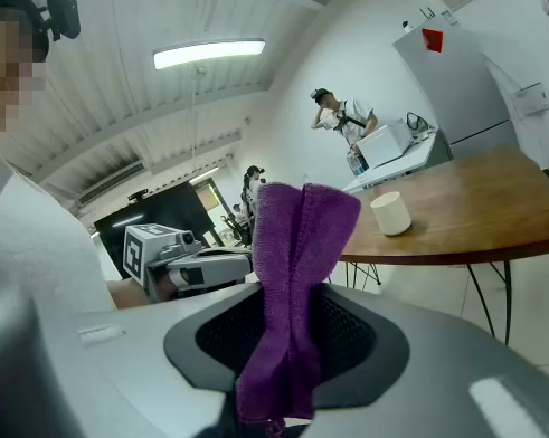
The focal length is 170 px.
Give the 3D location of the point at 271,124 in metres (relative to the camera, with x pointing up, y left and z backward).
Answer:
(1.988, 0.100, -3.238)

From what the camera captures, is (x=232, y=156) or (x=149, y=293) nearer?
(x=149, y=293)

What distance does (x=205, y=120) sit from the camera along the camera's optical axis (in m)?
3.019

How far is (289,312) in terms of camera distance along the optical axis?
101 mm

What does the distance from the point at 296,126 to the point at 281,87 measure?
79.8 cm

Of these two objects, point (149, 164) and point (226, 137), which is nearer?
point (149, 164)

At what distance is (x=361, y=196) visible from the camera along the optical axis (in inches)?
35.71

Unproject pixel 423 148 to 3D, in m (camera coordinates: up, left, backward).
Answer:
(0.489, -1.046, -0.863)

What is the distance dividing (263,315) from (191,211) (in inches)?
92.56

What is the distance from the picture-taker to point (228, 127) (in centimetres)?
385.0

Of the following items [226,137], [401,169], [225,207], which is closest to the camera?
[401,169]

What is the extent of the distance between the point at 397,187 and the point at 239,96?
3.172 metres

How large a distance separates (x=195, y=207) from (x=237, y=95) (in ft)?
6.907

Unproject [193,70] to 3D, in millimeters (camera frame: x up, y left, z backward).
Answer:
(1682, 986, -1457)

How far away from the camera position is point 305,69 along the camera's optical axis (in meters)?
1.994

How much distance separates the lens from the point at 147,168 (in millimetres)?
2768

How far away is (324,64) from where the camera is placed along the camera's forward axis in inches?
68.20

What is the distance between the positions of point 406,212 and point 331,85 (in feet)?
7.977

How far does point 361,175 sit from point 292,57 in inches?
99.74

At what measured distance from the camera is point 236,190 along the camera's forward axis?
5384 mm

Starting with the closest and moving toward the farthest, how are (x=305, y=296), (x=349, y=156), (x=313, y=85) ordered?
(x=305, y=296)
(x=349, y=156)
(x=313, y=85)

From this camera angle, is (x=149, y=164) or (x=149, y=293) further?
(x=149, y=164)

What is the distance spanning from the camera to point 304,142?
9.211ft
